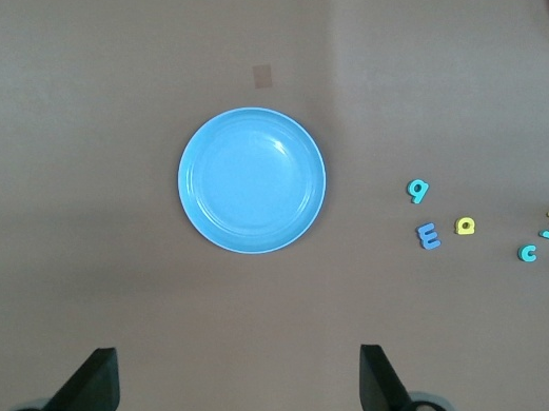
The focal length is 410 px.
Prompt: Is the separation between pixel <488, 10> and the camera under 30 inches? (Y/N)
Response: Y

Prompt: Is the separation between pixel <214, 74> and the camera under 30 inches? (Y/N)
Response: Y

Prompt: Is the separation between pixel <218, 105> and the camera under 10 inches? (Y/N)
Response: N

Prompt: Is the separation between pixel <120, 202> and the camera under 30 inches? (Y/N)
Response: Y

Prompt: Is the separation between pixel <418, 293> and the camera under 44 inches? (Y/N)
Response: Y

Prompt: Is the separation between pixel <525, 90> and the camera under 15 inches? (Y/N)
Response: N

